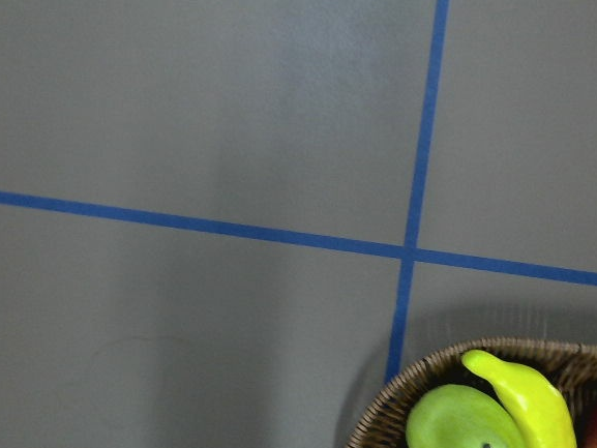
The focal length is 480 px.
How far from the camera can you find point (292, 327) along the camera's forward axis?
0.366 metres

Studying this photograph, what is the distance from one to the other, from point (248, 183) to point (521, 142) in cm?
21.7

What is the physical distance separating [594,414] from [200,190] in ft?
1.054

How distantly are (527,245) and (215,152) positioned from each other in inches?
9.96

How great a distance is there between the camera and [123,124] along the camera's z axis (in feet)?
1.247

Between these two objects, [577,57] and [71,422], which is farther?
[577,57]

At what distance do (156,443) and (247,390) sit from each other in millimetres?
79

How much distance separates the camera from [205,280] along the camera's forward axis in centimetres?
36.9

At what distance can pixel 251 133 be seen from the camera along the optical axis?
380 mm

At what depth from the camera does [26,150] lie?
1.240ft

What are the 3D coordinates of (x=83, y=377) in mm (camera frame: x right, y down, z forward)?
(-165, 117, 363)

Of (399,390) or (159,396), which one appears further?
(159,396)

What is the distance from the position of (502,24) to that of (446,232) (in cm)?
17.5

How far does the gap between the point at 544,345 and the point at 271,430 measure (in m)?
0.202

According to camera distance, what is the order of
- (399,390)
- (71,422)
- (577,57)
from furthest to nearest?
(577,57) > (71,422) > (399,390)

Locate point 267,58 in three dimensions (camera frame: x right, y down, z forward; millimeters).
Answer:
(-25, -134, 385)

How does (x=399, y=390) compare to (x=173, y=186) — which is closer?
(x=399, y=390)

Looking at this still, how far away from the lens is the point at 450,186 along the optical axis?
14.78 inches

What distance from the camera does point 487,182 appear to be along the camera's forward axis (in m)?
0.376

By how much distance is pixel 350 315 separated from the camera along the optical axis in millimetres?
367

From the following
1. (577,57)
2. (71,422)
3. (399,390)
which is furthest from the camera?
(577,57)

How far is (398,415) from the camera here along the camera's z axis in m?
0.338

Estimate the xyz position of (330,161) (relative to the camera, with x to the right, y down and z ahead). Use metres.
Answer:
(0.025, -0.049, 0.377)
